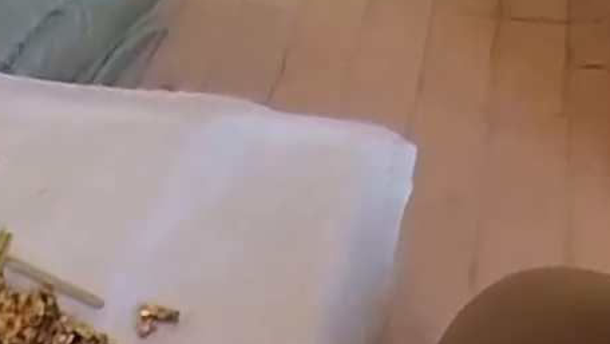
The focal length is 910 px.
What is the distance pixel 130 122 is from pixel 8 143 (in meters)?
0.087

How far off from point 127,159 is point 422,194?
74.9 centimetres

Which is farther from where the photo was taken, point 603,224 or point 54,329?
point 603,224

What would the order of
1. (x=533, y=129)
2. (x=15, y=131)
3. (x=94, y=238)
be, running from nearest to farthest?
(x=94, y=238)
(x=15, y=131)
(x=533, y=129)

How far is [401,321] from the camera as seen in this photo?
3.882 ft

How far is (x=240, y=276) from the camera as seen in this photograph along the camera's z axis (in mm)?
546

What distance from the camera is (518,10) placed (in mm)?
1661

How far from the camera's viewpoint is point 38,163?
0.605m

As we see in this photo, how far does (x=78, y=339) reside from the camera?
0.505 metres

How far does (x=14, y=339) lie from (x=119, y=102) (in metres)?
0.238

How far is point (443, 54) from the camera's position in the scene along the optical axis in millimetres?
1626

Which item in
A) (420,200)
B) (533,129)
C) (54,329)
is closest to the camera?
(54,329)

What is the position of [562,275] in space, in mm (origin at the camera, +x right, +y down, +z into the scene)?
(136, 54, 502)

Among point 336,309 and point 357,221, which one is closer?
point 336,309

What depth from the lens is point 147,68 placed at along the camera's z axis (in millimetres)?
1647

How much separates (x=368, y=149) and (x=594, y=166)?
0.825 meters

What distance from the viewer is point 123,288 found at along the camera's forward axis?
536 mm

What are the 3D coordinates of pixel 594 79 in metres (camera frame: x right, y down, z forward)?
(0.462, -0.149, 1.510)

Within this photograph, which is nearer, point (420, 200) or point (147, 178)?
point (147, 178)

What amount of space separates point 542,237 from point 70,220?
0.898 m

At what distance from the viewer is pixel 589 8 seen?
62.91 inches

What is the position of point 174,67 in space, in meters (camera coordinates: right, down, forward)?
(-0.243, -0.195, 1.677)

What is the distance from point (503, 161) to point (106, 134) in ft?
2.837
